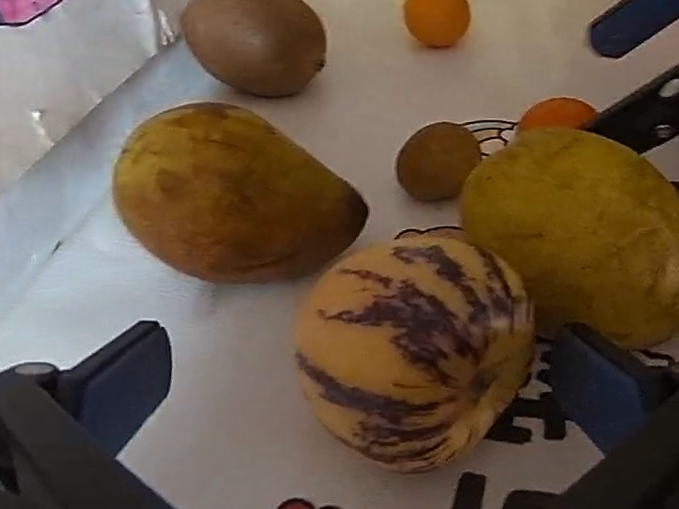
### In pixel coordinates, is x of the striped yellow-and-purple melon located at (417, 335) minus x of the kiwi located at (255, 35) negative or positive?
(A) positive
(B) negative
A

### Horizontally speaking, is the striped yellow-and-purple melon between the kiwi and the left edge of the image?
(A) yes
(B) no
B

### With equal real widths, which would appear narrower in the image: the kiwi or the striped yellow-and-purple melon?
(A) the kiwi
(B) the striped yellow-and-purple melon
A

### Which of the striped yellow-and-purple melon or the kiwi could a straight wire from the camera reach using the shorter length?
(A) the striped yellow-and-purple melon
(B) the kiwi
A

